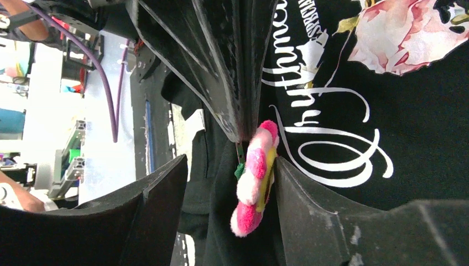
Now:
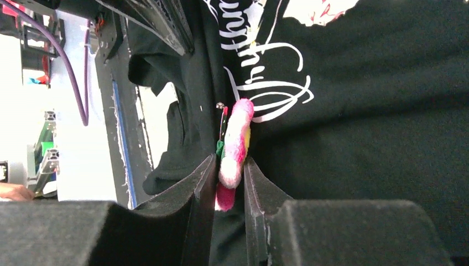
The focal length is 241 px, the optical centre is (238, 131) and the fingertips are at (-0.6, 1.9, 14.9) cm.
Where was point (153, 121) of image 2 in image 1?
[185, 149]
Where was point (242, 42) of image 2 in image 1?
[294, 80]
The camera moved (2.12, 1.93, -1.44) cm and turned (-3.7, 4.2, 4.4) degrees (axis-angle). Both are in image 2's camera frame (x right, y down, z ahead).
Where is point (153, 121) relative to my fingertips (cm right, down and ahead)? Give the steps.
In image 1: (185, 149)
Lens distortion: small
Corrected for the turn = (185, 149) rotated by (3.7, -4.2, -4.4) degrees = (167, 138)
Parallax in y = 138 - 121 = 17 px
Pixels from centre = 138 - 131 = 7 px
Depth = (focal length * move down - pixels from centre * move ahead) / parallax = (241 * 1.93 - 7 * (-1.44)) / 17 = (465.13 - (-10.08)) / 17 = 475.21 / 17 = 28.0 cm
Right of the camera ~ -10.0 cm
Down from the camera ~ -1.2 cm
From the fingertips = (right, down, depth) - fingertips = (-10.0, -1.2, 28.0) - (-0.6, 1.9, 14.9) = (-9.4, -3.1, 13.1) cm
Between the fingers? no
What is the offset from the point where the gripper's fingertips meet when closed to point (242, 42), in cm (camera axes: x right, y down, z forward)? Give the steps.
In image 1: (294, 80)
Lens distortion: small
Corrected for the turn = (294, 80) rotated by (3.7, -4.2, -4.4) degrees = (272, 61)
Parallax in x = 272 - 242 = 30 px
Pixels from centre = 272 - 238 = 34 px
Depth = (focal length * move right - pixels from centre * move ahead) / parallax = (241 * 2.12 - 34 * (-1.44)) / 30 = (510.92 - (-48.96)) / 30 = 559.88 / 30 = 18.7 cm
Right of the camera = (x - centre x) * depth / focal length = (242 - 238) * 18.7 / 241 = 0.3 cm
Down from the camera = (y - centre y) * depth / focal length = (42 - 131) * 18.7 / 241 = -6.9 cm
From the fingertips = (right, down, depth) - fingertips = (0.3, -6.9, 18.7) - (-0.6, 1.9, 14.9) = (0.9, -8.8, 3.8) cm
Between the fingers? no
